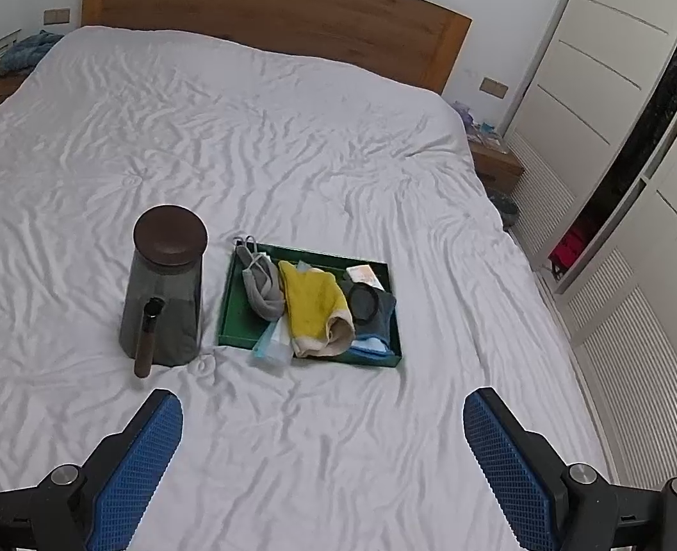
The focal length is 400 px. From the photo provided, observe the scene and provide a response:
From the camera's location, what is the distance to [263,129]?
108.1cm

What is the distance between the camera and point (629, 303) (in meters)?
1.142

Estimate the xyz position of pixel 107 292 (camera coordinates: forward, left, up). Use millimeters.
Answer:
(562, 364, -27)

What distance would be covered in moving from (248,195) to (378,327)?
1.344ft

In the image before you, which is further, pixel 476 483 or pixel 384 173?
pixel 384 173

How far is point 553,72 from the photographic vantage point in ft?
5.058

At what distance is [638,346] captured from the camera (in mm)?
1076

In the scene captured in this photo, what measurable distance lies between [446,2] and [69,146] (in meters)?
1.602

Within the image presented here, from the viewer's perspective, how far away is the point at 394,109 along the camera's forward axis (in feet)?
4.330

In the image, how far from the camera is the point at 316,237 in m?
0.805

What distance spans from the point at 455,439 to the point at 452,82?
1703 millimetres

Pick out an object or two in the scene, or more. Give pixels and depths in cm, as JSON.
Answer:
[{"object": "green tray", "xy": [234, 317], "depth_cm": 61.3}, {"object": "round brown lid", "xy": [170, 231], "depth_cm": 42.1}, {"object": "white bed", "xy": [60, 205], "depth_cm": 65.7}, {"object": "grey cloth", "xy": [262, 288], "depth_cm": 62.5}, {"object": "thin dark stick", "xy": [146, 337], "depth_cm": 43.6}, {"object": "yellow cloth", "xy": [310, 301], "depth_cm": 63.2}]

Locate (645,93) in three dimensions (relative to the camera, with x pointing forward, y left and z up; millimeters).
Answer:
(1045, -1145, 671)

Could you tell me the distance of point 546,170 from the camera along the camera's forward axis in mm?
1619

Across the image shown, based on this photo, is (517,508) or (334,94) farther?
(334,94)

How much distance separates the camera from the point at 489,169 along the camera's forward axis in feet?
5.707

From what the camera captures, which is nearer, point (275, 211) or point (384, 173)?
point (275, 211)

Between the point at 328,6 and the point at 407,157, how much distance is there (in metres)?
0.842
